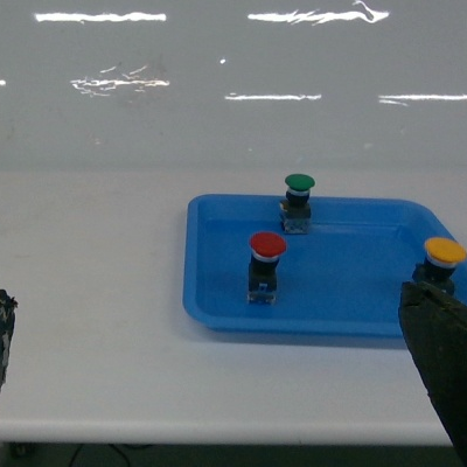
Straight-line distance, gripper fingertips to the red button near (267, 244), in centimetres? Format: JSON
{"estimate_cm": 39.2}
